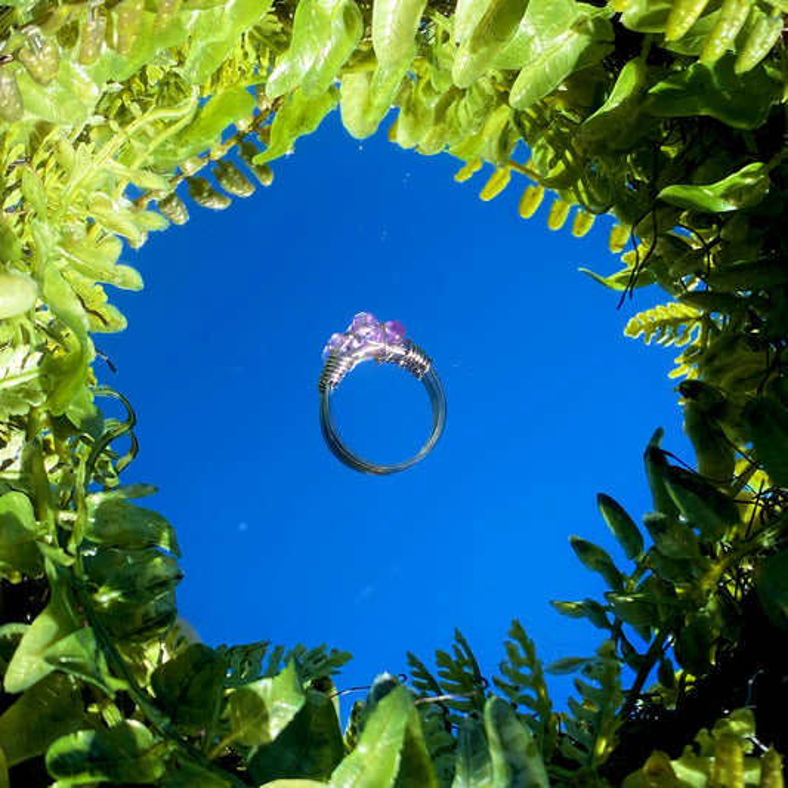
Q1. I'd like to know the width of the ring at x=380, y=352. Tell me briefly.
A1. roughly 2 cm

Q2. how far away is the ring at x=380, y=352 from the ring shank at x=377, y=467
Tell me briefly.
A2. Estimated: 2 cm.

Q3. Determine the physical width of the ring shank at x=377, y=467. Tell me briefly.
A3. Close to 2 cm.

